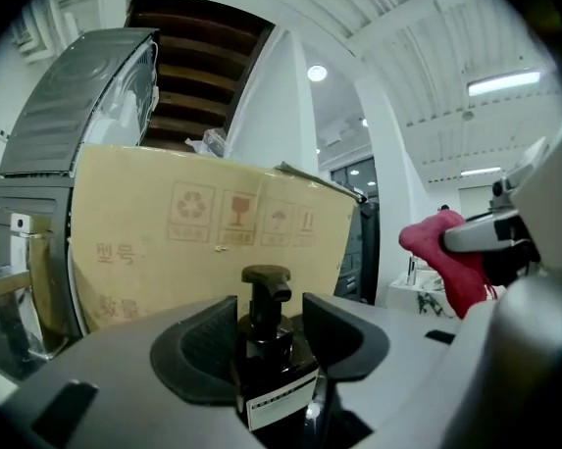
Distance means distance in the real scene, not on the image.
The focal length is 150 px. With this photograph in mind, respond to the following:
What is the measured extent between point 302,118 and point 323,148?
179.49 inches

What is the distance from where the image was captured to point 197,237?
163 mm

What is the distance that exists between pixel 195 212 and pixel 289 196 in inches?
5.38

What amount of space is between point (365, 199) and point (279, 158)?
0.72 metres

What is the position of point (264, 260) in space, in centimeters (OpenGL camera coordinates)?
(-2.5, -5.3, -21.5)

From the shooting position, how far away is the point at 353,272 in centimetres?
92.0

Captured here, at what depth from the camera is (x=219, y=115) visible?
4.089ft

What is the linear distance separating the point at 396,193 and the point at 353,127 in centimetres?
394.2

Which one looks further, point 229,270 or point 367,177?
point 367,177

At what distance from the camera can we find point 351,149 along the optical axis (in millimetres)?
4012

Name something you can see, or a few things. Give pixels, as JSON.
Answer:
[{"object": "soap dispenser", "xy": [271, 357]}]

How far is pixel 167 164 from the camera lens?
13.8cm

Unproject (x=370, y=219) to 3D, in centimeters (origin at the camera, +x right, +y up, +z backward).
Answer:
(83.1, 5.0, -127.8)

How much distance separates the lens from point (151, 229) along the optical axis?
13.5 cm

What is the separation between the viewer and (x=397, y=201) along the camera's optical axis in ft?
3.14

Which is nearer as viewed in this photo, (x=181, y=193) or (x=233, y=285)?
(x=181, y=193)

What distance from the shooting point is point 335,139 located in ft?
13.13

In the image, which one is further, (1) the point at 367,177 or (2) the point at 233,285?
(1) the point at 367,177
